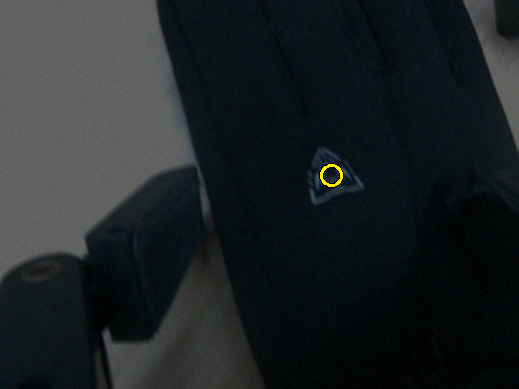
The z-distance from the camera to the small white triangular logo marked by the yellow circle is 0.10 m.
